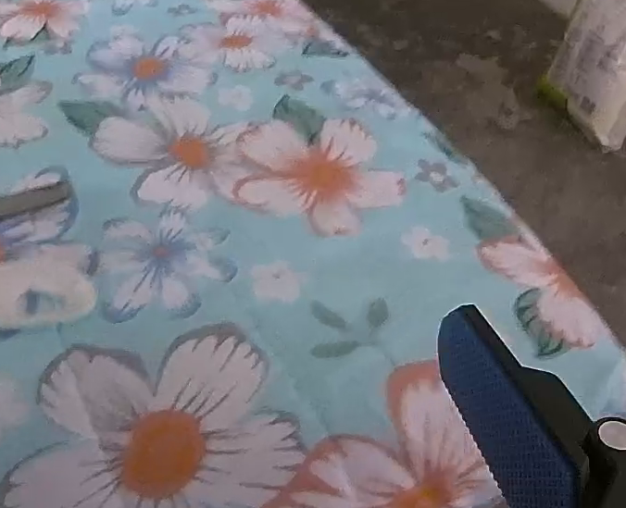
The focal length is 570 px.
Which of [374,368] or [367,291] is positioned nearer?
[374,368]

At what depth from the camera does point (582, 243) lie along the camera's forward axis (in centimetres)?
95.3

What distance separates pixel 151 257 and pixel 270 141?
0.08 m

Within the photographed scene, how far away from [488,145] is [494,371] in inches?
43.84

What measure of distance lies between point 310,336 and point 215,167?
79mm

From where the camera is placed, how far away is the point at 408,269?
17.8cm

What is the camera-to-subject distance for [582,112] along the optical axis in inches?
46.08

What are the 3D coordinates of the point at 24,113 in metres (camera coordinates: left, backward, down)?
(0.112, -0.196, -0.053)

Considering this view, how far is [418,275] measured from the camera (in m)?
0.18

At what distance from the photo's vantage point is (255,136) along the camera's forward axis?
8.52 inches

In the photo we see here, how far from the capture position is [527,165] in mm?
1094

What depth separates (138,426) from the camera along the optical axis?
0.12 m

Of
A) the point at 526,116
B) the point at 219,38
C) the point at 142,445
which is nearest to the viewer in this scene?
the point at 142,445

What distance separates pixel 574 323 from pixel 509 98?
1.24 metres

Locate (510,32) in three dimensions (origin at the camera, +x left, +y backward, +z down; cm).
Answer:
(-63.0, -158.1, -64.5)

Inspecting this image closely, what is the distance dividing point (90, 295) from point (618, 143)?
1.30 m

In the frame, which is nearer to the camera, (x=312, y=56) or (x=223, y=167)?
(x=223, y=167)

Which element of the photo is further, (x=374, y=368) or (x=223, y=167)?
(x=223, y=167)

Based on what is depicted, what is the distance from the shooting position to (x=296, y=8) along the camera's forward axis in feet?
1.07

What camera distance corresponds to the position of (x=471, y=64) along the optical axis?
1389 mm

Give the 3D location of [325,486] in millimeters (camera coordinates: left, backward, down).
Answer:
(-4, -120, 52)

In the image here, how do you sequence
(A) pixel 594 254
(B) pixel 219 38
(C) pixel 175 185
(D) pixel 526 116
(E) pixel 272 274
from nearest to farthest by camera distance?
1. (E) pixel 272 274
2. (C) pixel 175 185
3. (B) pixel 219 38
4. (A) pixel 594 254
5. (D) pixel 526 116

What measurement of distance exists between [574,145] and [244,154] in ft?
3.81
